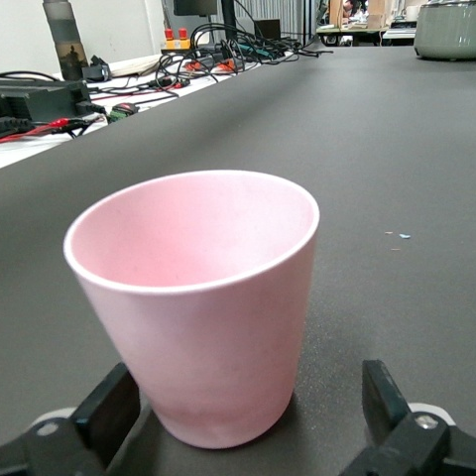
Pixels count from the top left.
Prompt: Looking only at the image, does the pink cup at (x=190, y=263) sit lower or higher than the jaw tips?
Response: higher

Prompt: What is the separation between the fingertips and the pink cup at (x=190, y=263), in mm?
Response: approx. 60 millimetres

